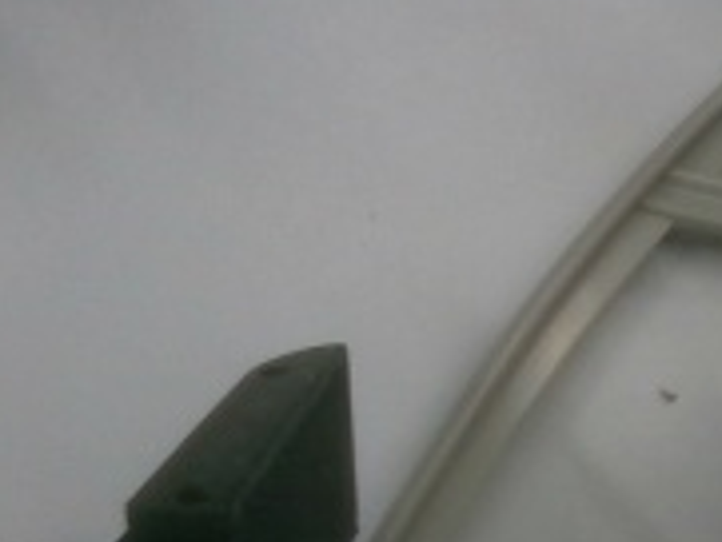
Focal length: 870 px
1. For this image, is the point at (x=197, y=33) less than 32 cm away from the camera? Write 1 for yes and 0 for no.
1
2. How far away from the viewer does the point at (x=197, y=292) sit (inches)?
6 in.
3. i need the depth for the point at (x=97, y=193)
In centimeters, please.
16 cm.
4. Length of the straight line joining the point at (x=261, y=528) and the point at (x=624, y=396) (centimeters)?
7 cm.
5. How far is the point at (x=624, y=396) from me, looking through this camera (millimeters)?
124 mm.
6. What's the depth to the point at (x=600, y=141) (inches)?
6 in.
